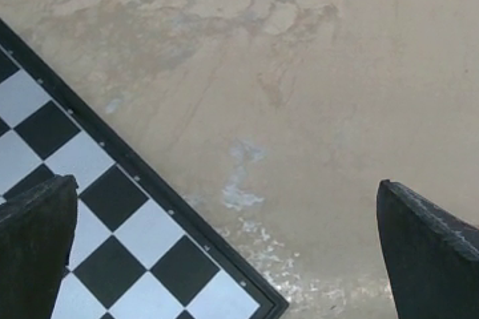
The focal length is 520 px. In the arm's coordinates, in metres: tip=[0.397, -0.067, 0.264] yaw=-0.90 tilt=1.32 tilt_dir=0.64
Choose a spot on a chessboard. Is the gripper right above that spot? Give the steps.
Chessboard: at (161, 309)
Where the gripper would land: (190, 296)
Error right in the image ≈ -0.018 m
Error up in the image ≈ -0.009 m
Image right, in the arm's axes = (cos(yaw), sin(yaw)) = (cos(-0.90), sin(-0.90)) = (0.622, -0.783)
Image up, in the arm's axes = (-sin(yaw), cos(yaw)) = (0.783, 0.622)
Move = error right × image right + error up × image up = -0.018 × (0.622, -0.783) + (-0.009) × (0.783, 0.622) = (-0.018, 0.008) m
Target = tip + move = (0.397, -0.067) + (-0.018, 0.008) = (0.379, -0.059) m
Length of the move = √((-0.018)² + 0.008²) = 0.01970 m
Lined up (within 0.02 m)? 0.01970 < 0.02, so yes
